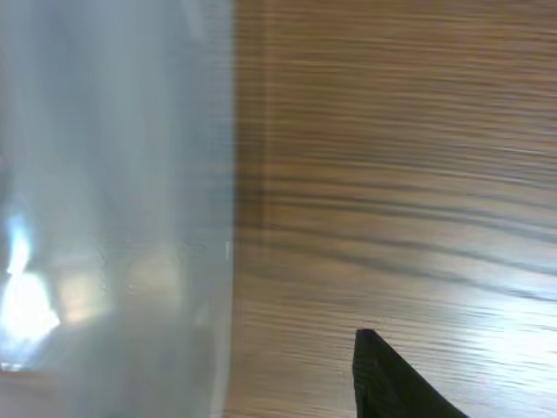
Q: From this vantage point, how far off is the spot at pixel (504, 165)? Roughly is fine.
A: 0.12 m
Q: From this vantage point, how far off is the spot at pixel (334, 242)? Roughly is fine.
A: 0.13 m
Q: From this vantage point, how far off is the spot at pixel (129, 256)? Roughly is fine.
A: 0.13 m
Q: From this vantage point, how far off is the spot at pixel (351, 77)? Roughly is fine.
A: 0.11 m
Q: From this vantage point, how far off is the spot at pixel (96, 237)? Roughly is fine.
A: 0.13 m
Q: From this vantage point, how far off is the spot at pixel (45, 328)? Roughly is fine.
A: 0.15 m
